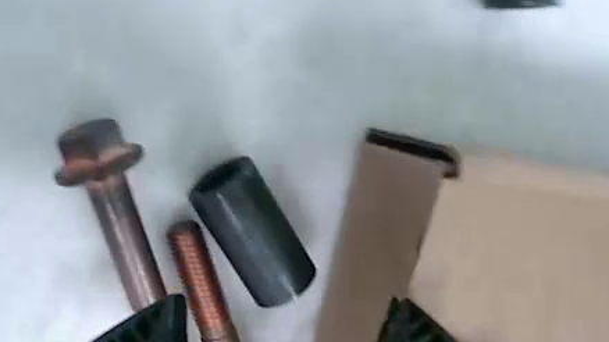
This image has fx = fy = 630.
Q: What would you say the width of the black sleeve is?
A: 1.7 cm
Q: From the image, estimate how long the black sleeve really is.
A: 3.7 cm
Q: At what distance from the camera does the black sleeve appear?
A: 14.5 cm
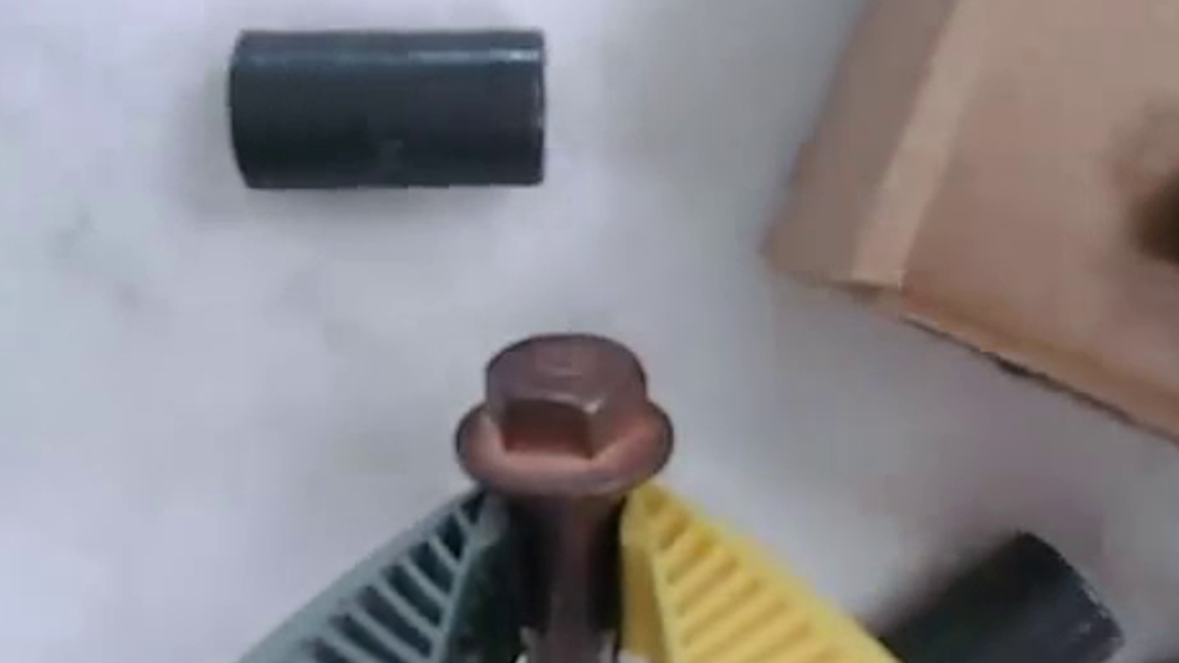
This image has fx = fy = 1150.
Q: What would you say the width of the loose black sleeve is?
A: 1.8 cm
Q: From the image, estimate how long the loose black sleeve really is.
A: 3.5 cm
Q: At what distance from the camera does the loose black sleeve appear?
A: 13.0 cm
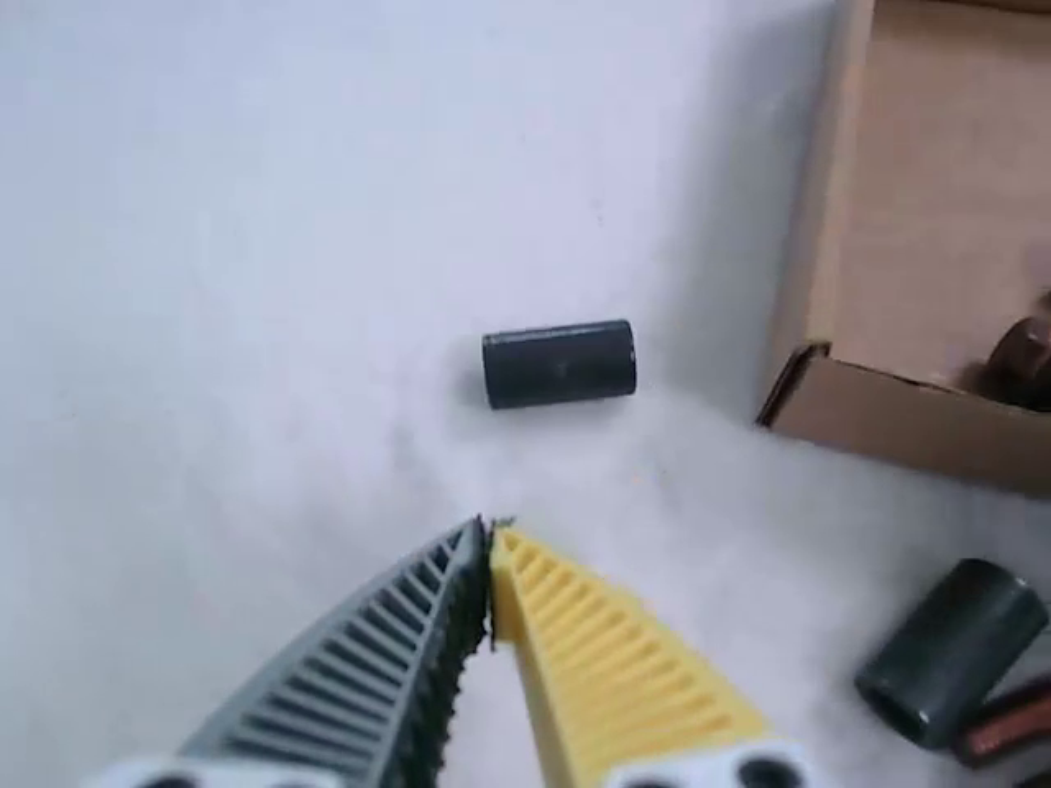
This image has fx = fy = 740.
Q: What would you say the width of the loose dark sleeve is?
A: 1.8 cm
Q: From the image, estimate how long the loose dark sleeve really is.
A: 3.5 cm
Q: At what distance from the camera does the loose dark sleeve appear?
A: 17.4 cm
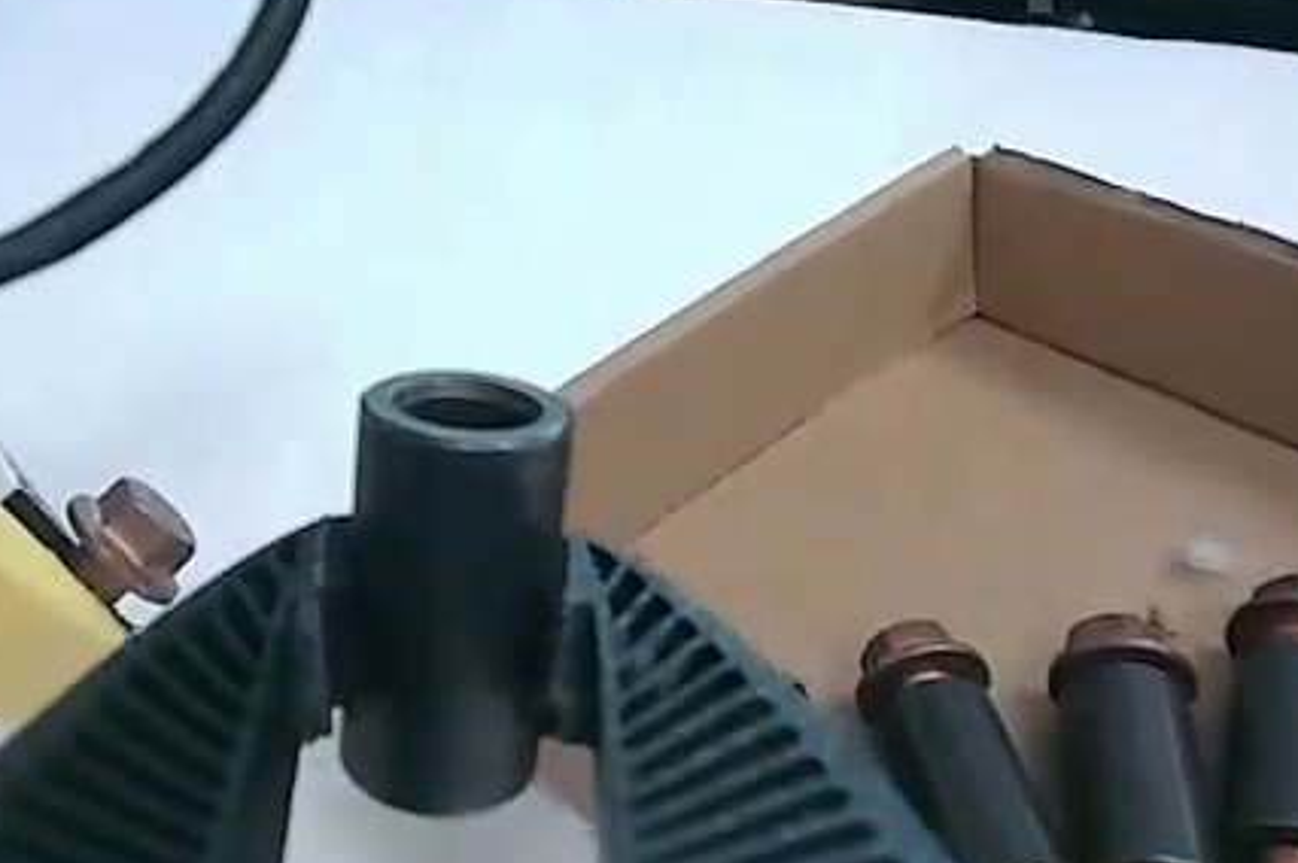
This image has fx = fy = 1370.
Q: At what distance from the camera does the black sleeve appear?
A: 11.8 cm
